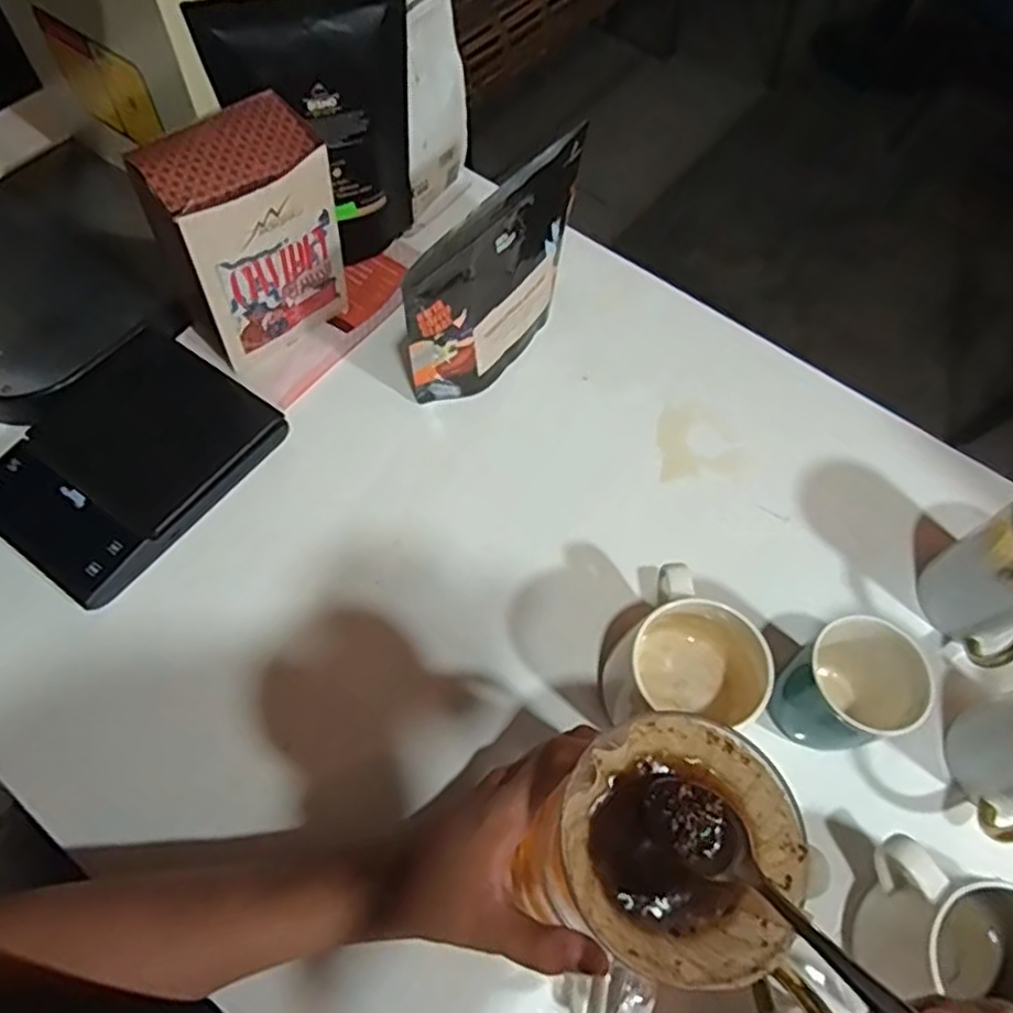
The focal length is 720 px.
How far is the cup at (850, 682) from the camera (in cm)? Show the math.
Endpoints: (772, 692), (935, 692)
Physical size ≈ 9.9 cm
Apparent size = 935 - 772 = 163 px
Depth = focal length × physical size / apparent size = 720 × 9.9 / 163 = 43.7 cm
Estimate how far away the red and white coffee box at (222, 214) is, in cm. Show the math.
Endpoints: (196, 121), (295, 337)
Physical size ≈ 17.0 cm
Apparent size = √((295 - 196)² + (337 - 121)²) = 238 px
Depth = focal length × physical size / apparent size = 720 × 17.0 / 238 = 51.4 cm
